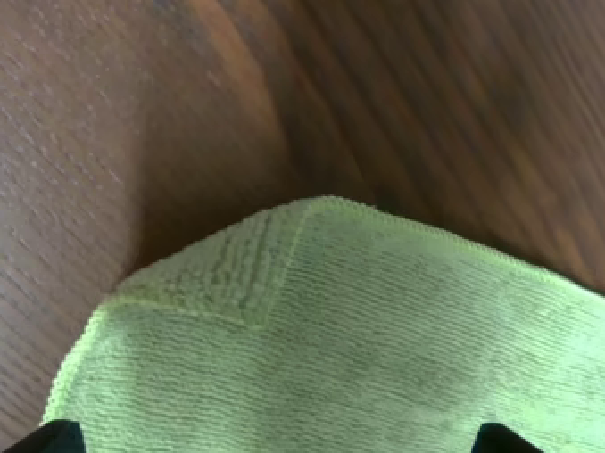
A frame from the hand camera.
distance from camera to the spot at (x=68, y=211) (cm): 16.0
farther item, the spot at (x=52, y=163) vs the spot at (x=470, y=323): spot at (x=470, y=323)
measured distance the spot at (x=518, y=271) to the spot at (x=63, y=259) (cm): 16.1
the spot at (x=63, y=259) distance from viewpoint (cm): 16.1
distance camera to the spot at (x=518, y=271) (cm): 22.1
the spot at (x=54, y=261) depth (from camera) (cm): 16.0
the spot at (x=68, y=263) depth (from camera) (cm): 16.1
